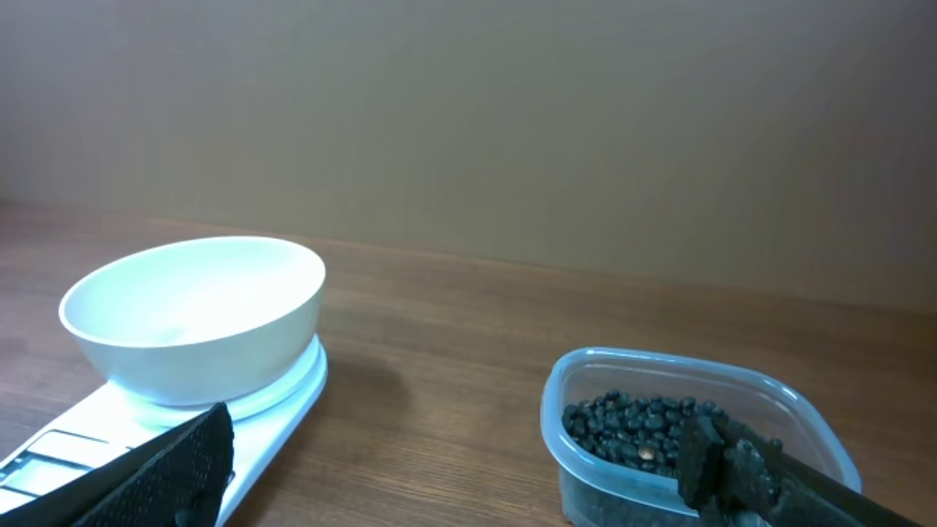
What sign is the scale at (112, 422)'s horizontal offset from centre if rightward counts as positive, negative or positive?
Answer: Negative.
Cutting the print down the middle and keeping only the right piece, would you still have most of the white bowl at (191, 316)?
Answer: No.
